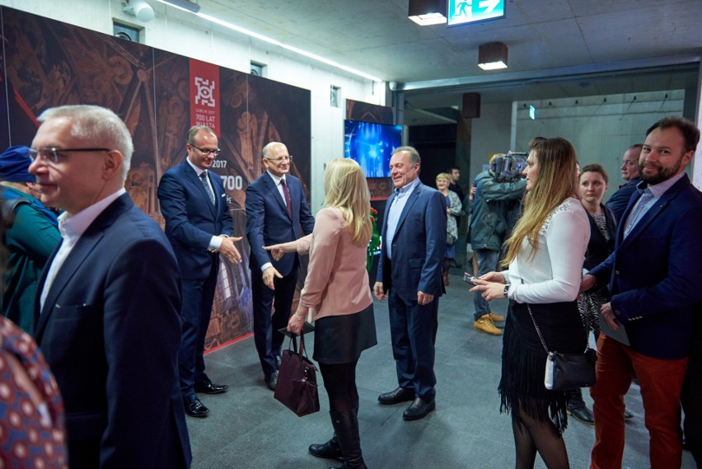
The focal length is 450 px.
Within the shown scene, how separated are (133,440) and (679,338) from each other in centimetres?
202

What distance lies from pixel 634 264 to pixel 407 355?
1.60m

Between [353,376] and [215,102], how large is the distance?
299cm

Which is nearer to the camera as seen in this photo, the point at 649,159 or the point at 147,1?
the point at 649,159

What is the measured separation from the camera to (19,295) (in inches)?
66.6

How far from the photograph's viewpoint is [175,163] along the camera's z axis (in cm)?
381

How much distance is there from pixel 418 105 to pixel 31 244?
9.05 m

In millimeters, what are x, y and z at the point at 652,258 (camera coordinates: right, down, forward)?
(1254, 99, 1849)

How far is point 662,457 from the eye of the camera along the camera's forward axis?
1.86 meters

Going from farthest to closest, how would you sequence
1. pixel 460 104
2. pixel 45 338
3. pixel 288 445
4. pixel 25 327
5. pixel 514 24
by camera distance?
pixel 460 104, pixel 514 24, pixel 288 445, pixel 25 327, pixel 45 338

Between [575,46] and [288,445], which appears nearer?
[288,445]

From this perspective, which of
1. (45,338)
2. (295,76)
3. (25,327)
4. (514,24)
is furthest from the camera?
(295,76)

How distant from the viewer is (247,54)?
198 inches

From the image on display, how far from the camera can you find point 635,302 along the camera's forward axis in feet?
5.97

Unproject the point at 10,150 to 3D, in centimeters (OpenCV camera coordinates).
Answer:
(-144, -36, 188)

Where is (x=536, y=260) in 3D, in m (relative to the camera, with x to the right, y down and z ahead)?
(0.75, 0.10, 1.79)

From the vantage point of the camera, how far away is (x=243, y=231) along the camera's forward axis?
177 inches

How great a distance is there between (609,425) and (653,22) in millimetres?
4472

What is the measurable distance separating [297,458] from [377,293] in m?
1.14

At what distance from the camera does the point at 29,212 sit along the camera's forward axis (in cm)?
167

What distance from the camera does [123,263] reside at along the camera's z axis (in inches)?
41.9

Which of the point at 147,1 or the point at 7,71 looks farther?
the point at 147,1

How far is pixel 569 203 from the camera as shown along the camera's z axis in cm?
172
